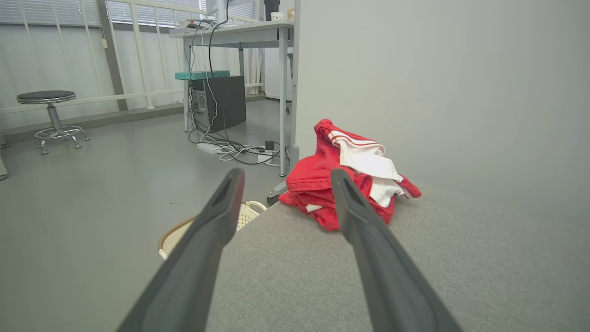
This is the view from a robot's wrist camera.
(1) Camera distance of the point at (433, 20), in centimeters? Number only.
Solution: 61.8
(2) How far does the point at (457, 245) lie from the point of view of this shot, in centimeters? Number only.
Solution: 30.6
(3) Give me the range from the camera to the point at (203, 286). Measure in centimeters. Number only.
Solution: 6.2
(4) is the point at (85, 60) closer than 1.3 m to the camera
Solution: Nope.
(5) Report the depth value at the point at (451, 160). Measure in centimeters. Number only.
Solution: 69.3
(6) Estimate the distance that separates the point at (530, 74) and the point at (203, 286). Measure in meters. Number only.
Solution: 0.808
